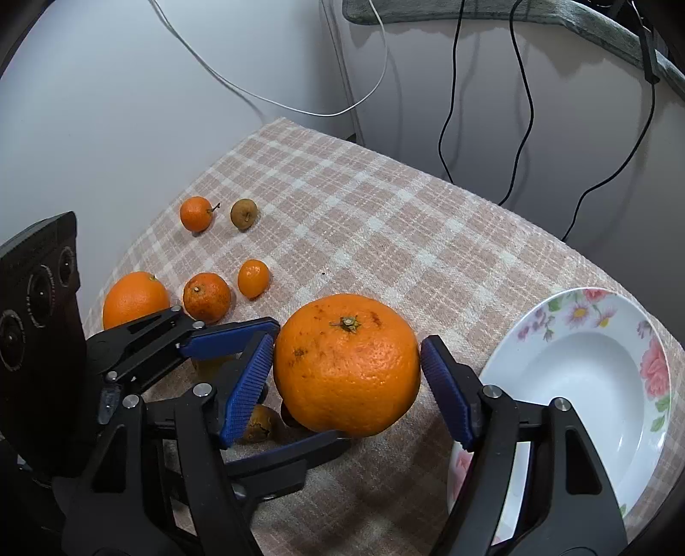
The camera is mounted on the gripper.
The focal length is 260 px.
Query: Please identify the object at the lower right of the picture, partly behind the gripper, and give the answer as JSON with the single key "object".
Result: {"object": "white plate with a floral pattern"}
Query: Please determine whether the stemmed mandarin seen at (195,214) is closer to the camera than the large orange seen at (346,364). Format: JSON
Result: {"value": false}
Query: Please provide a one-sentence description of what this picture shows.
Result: A black robotic gripper with blue pads is positioned around an orange citrus fruit on a checked tablecloth, with several smaller fruits and a floral-patterned plate nearby.
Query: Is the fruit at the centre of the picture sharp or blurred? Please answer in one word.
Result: Sharp
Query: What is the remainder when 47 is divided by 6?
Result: The remainder is 5.
